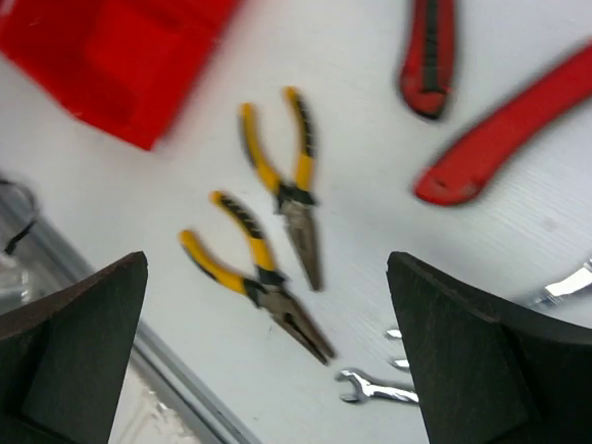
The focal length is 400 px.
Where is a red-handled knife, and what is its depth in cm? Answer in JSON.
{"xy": [425, 79], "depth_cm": 27.3}
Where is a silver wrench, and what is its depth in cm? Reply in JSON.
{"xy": [368, 388], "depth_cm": 29.4}
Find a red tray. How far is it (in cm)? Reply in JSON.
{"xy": [116, 31], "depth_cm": 40.9}
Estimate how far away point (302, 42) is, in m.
0.330
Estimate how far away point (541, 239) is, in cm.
25.6
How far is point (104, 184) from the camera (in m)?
0.409
